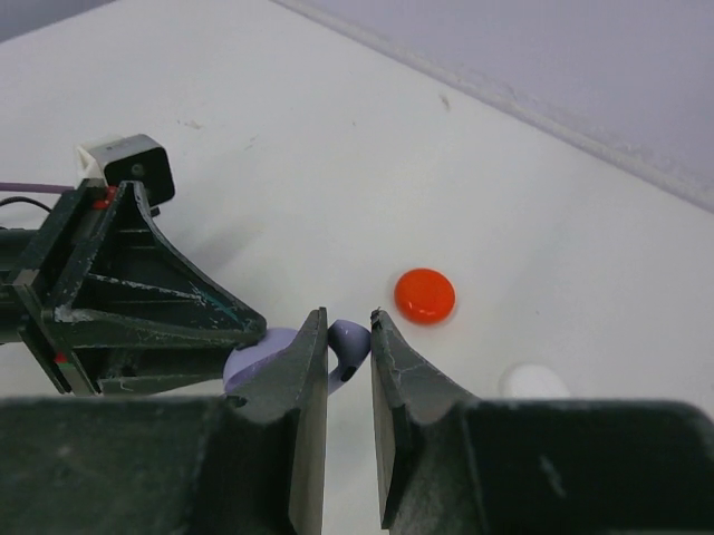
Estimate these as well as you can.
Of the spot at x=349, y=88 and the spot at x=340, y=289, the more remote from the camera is the spot at x=349, y=88.
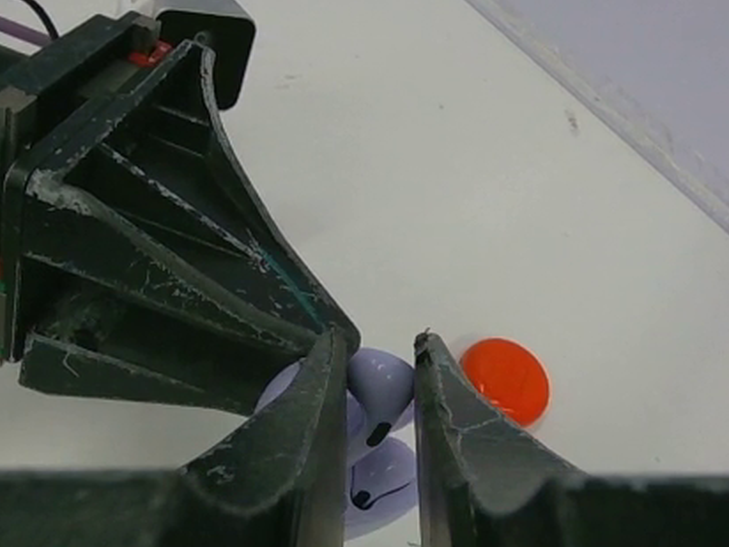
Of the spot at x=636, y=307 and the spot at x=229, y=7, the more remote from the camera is the spot at x=636, y=307.
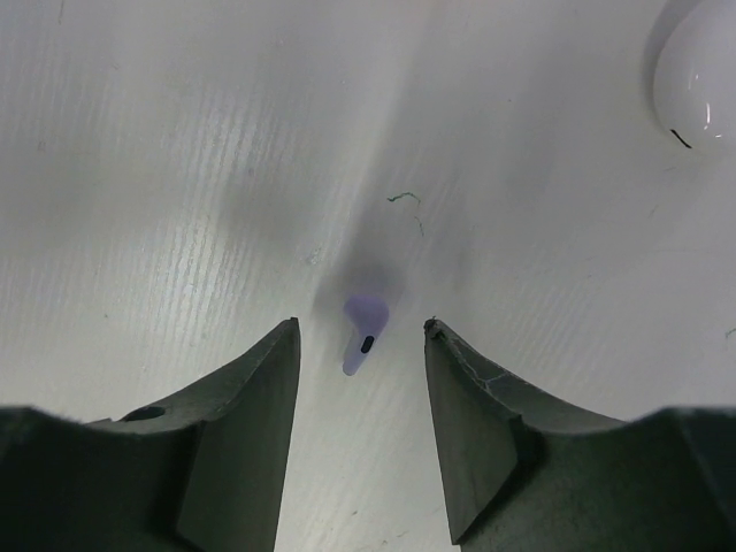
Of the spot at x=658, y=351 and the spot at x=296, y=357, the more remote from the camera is the spot at x=658, y=351.
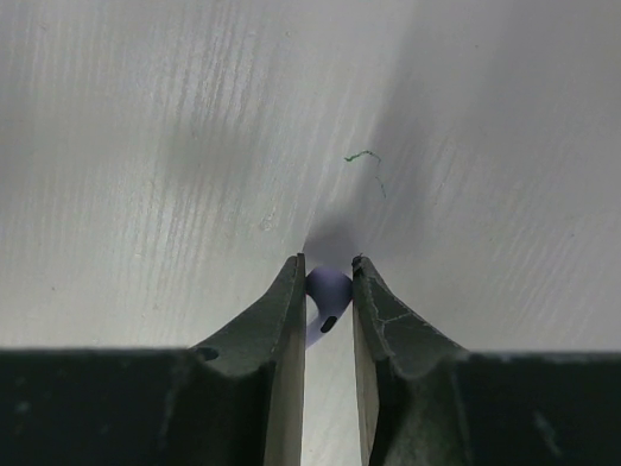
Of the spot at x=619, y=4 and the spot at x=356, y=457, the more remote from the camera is the spot at x=356, y=457.
